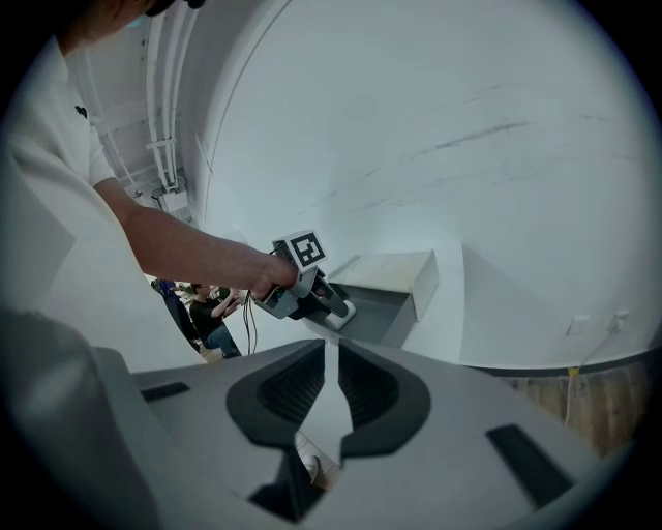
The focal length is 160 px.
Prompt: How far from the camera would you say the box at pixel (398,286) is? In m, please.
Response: 0.25 m

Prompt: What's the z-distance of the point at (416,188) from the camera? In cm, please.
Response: 42 cm

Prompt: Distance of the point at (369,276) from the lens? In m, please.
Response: 0.33 m

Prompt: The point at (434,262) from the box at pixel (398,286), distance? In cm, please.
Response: 11 cm

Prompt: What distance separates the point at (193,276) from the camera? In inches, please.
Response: 7 in

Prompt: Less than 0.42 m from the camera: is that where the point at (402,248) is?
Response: no

